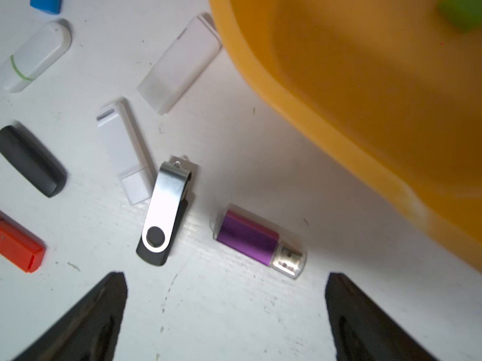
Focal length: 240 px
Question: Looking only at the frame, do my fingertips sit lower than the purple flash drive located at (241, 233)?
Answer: Yes.

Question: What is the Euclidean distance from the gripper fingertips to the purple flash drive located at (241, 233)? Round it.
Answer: 4 centimetres.

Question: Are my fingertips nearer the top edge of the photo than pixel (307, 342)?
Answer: Yes.

